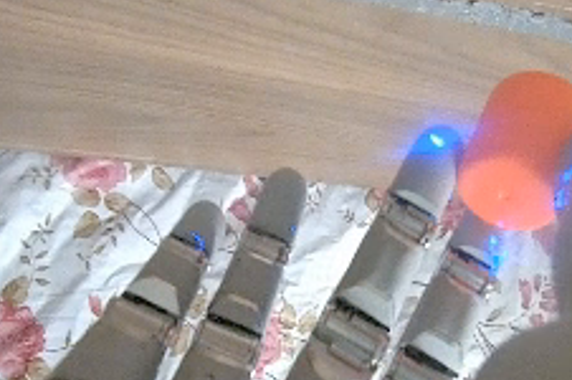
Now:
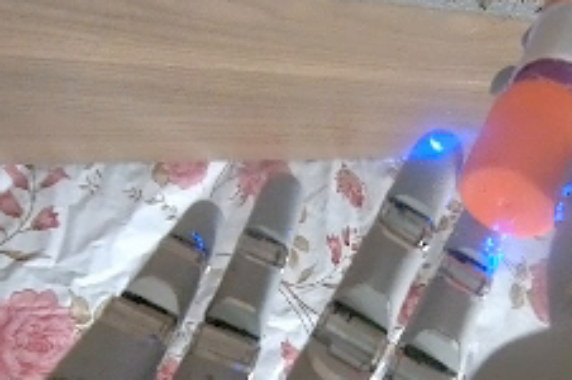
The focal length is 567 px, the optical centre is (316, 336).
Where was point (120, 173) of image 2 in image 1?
[337, 194]
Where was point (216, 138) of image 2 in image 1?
hidden
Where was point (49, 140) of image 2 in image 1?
[293, 157]
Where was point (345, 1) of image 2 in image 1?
out of view
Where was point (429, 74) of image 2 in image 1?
out of view
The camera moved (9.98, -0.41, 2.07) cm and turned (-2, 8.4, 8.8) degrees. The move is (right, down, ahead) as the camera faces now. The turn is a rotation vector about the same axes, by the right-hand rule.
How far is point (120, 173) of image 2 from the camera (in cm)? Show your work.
Match in image 1: (337, 194)
Lens distortion: small, but non-square pixels can throw off triangulation
Estimated depth: about 52.1 cm
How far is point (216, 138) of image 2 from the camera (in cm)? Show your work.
Match in image 1: hidden, so can't triangulate
Estimated depth: about 50.7 cm
